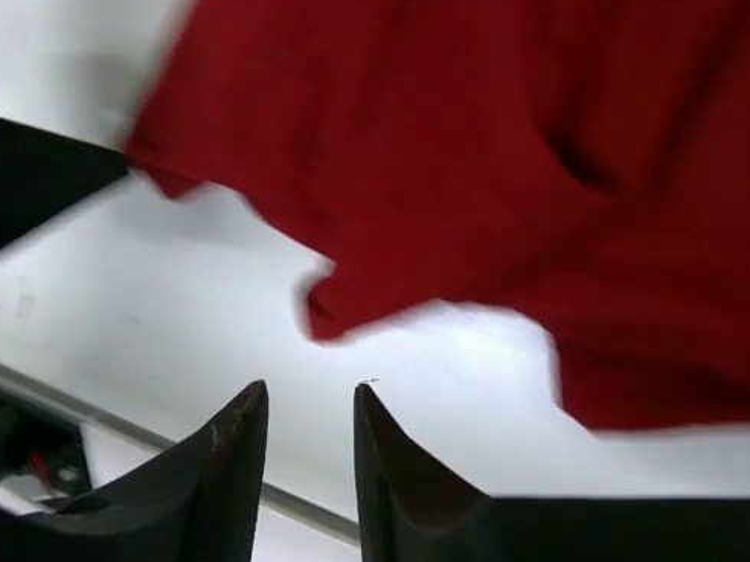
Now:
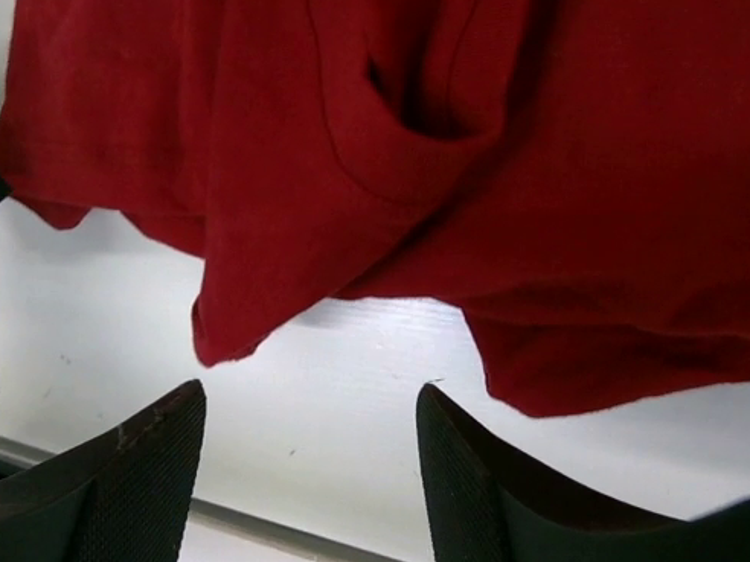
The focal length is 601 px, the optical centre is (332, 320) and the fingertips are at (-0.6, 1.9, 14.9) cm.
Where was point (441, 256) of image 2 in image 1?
[561, 284]
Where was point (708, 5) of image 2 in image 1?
out of view
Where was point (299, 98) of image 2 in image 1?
[454, 130]
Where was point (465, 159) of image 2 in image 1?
[607, 207]
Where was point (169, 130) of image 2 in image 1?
[315, 135]
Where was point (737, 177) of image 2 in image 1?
out of view
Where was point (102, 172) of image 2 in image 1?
[239, 159]
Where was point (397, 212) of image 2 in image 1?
[539, 239]
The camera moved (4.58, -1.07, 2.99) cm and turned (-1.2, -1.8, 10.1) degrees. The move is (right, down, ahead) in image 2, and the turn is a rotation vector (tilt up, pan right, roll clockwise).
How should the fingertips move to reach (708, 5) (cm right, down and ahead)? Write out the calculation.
Match in image 1: out of view, so can't triangulate
Depth ≈ 13.4 cm
Right of the camera = (x − centre x) × depth ÷ focal length = (708 − 332) × 13.4 ÷ 601 = 8.4 cm
Down from the camera = (y − centre y) × depth ÷ focal length = (5 − 320) × 13.4 ÷ 601 = -7.0 cm
From the fingertips = (right, down, depth) − fingertips = (8.4, -7.0, 13.4) − (-0.6, 1.9, 14.9) = (9.0, -8.9, -1.5) cm
Is that point where the fingertips would close? no
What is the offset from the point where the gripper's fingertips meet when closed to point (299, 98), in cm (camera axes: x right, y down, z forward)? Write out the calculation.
Match in image 1: (454, 130)
Lens distortion: small
Without the rotation = (454, 130) rotated by (1.2, 1.8, -10.1) degrees = (438, 94)
Shift in x = 438 − 299 = 139 px
Pixels from centre = 438 − 332 = 106 px
Depth = (focal length × move right − pixels from centre × move ahead) ÷ shift = (601 × 4.58 − 106 × 2.99) ÷ 139 = (2752.58 − 316.94) ÷ 139 = 2435.64 ÷ 139 = 17.5 cm
Right of the camera = (x − centre x) × depth ÷ focal length = (299 − 332) × 17.5 ÷ 601 = -1.0 cm
Down from the camera = (y − centre y) × depth ÷ focal length = (98 − 320) × 17.5 ÷ 601 = -6.5 cm
From the fingertips = (right, down, depth) − fingertips = (-1.0, -6.5, 17.5) − (-0.6, 1.9, 14.9) = (-0.4, -8.4, 2.6) cm
Is that point where the fingertips would close? no
